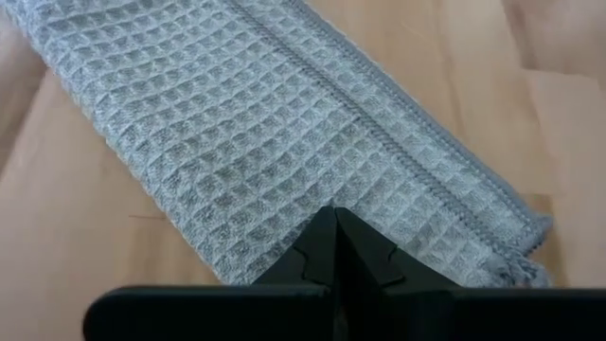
- How far does point (73, 152) lie from the point of view of this shot? Answer in cm. Answer in a sentence.
- Its depth is about 10.8 cm.
- Guess how far point (470, 120) is from the lens. Answer in cm. Answer in a sentence.
- That's 13.8 cm.
- Between point (84, 42) and point (576, 20), which is nearer the lens? Answer in a sentence.
- Point (84, 42) is closer.
- Point (208, 114): less than 16 cm from camera?
- yes
- Depth reading at point (67, 149)? Answer in cm. Tell me briefly.
- Roughly 10.9 cm from the viewpoint.
- Can you tell how far point (59, 204) is from the camera? Answer in cm. Tell me briefly.
- Around 10.0 cm.
- Estimate the distance that separates point (84, 42) and point (470, 120). Answer in cm. Tell me briefly.
- 16.6 cm or so.
